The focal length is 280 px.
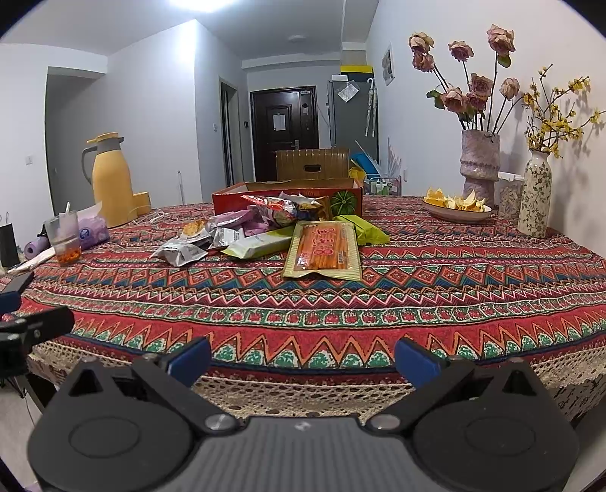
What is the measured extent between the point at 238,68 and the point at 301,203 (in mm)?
4771

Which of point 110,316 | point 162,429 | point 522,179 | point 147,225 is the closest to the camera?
point 162,429

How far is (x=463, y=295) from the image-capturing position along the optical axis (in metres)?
0.276

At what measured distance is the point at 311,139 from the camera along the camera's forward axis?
4647 millimetres

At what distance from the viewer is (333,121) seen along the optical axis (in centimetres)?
293.8

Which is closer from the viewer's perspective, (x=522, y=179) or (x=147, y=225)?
(x=522, y=179)

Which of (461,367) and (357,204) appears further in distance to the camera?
(357,204)

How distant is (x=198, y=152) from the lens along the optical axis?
273.8 centimetres

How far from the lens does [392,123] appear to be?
220.8cm

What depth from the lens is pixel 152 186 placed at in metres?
2.883

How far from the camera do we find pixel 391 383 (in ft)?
0.617

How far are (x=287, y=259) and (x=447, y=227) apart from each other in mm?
362

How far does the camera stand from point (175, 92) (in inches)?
95.12

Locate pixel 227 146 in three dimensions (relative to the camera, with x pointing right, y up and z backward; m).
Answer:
(-1.132, 1.850, -3.703)

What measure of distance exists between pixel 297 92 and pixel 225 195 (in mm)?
4777

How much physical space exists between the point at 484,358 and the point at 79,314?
0.436 metres

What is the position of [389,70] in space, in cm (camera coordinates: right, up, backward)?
(74.1, 176.8, -189.9)

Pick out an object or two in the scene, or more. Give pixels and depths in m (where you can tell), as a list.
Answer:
- flat orange packet (324, 249): 0.374 m
- open red box (287, 195)
- pale green packet (261, 244): 0.402 m
